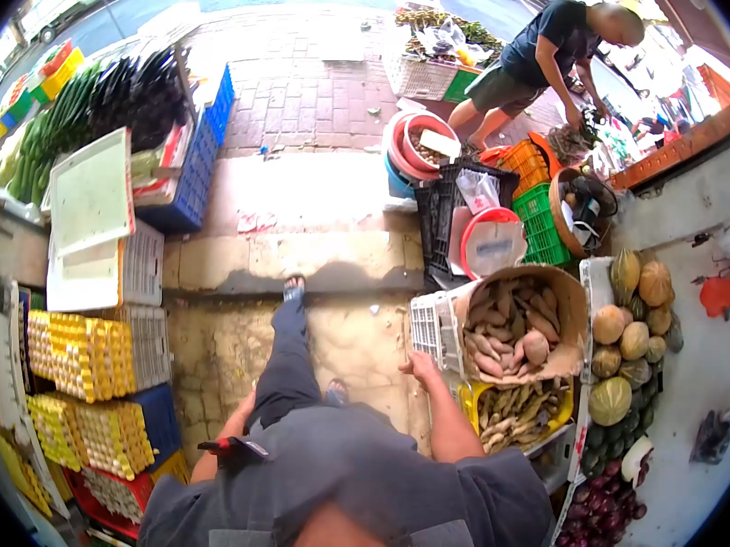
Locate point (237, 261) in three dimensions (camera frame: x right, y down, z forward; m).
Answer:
(-0.627, -0.053, 1.280)

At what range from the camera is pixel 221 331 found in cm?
125.6

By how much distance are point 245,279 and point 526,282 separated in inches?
50.11

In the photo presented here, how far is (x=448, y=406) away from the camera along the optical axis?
52.6cm

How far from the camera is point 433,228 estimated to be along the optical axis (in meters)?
1.270

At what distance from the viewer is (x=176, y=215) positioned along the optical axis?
3.747ft

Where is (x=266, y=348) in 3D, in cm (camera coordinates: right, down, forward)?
(-48.7, 37.3, 129.4)

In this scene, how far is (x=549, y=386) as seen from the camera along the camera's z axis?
3.288 ft

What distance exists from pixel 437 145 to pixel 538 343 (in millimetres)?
995

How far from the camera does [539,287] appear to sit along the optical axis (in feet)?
3.397

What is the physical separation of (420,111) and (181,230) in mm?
1357

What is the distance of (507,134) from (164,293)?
2725 mm

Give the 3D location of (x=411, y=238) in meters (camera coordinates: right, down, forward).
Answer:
(0.242, -0.184, 1.447)

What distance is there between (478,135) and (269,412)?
1906 millimetres

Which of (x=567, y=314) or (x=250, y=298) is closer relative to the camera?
(x=567, y=314)

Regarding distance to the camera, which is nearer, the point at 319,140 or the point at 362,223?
the point at 362,223

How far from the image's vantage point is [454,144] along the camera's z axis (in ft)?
4.065

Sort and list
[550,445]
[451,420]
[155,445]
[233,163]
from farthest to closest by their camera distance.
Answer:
[233,163], [550,445], [155,445], [451,420]

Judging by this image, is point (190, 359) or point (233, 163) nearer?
point (190, 359)

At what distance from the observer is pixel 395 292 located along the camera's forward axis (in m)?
1.432

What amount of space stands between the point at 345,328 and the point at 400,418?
57.7 cm

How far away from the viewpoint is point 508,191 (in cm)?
123.1

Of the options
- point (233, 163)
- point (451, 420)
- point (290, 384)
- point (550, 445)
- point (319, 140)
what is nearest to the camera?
point (451, 420)
